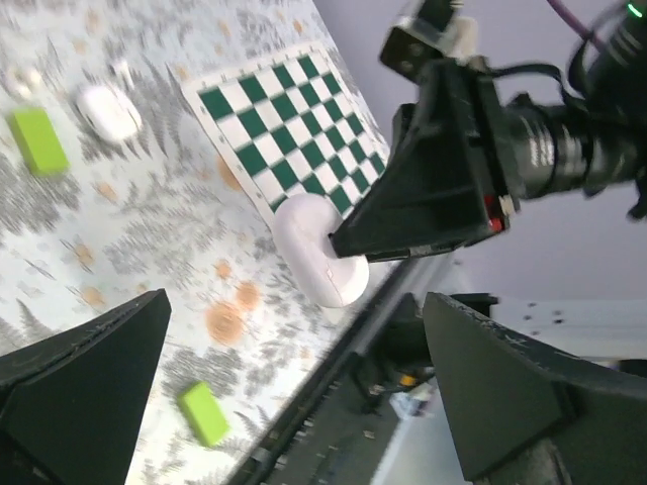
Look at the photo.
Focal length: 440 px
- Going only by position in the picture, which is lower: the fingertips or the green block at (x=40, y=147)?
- the fingertips
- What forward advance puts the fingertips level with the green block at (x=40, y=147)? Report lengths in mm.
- roughly 191 mm
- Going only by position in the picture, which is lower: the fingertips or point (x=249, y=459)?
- point (x=249, y=459)
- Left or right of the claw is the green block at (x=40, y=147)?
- left
